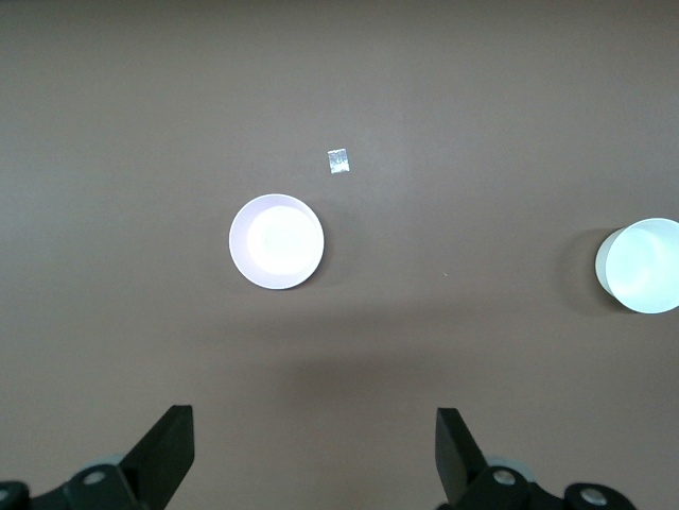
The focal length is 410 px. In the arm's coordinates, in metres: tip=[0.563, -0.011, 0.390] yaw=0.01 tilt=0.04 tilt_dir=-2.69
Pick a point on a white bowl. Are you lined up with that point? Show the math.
White bowl: at (277, 233)
Spot straight below the gripper: (346, 274)
Error right in the image: about -0.092 m
Error up in the image: about 0.057 m
Image right, in the arm's axes = (cos(yaw), sin(yaw)) = (cos(0.01), sin(0.01)) = (1.000, 0.010)
Image up, in the arm's axes = (-sin(yaw), cos(yaw)) = (-0.010, 1.000)
Move = error right * image right + error up * image up = -0.092 * (1.000, 0.010) + 0.057 * (-0.010, 1.000) = (-0.093, 0.056) m
New position = tip + move = (0.563, -0.011) + (-0.093, 0.056) = (0.470, 0.045) m
Distance to move = sqrt((-0.093)^2 + 0.056^2) = 0.109 m
Lined up (within 0.02 m)? 0.109 >= 0.02, so no
